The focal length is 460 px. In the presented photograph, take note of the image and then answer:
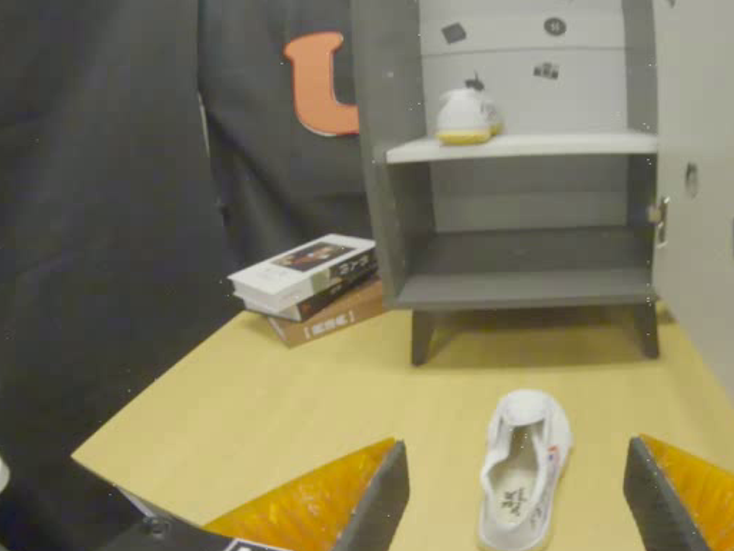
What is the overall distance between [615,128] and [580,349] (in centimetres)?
42.8

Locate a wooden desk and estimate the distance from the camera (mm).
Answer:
(253, 418), 581 mm

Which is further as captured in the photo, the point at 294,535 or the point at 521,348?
the point at 521,348

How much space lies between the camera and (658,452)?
4.32 inches

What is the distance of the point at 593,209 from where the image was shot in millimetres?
727

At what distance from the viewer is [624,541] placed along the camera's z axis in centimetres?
28.8

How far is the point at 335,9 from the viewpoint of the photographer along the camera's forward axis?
982mm

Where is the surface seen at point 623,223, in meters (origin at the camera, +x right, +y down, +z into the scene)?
(0.445, -0.106, 0.718)

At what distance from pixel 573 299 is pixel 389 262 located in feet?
0.771

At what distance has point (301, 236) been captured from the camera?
4.080 feet

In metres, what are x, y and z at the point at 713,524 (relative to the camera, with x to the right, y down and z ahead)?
(0.074, 0.071, 0.070)

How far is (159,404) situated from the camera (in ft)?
2.061

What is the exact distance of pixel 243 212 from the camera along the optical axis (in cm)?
125.4

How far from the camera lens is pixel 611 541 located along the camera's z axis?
0.293 meters

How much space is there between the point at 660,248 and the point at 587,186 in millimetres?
293

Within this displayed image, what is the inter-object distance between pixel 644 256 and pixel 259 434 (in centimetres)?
60.7

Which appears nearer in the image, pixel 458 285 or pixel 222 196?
pixel 458 285

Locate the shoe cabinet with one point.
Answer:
[511, 89]

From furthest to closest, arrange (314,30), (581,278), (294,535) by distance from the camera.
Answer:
(314,30) → (581,278) → (294,535)
